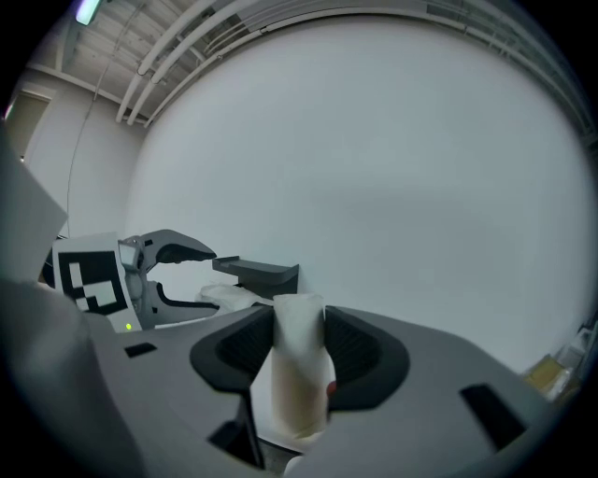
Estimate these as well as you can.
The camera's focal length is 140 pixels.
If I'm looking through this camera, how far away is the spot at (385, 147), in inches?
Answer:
9.3 inches.
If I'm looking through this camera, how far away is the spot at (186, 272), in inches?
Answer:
16.7 inches.
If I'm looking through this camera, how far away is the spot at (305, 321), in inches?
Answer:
3.9 inches.
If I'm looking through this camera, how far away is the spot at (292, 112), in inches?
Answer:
12.1 inches.
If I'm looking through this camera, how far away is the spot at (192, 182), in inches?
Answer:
17.0 inches.
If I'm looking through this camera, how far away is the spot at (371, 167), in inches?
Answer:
9.6 inches.
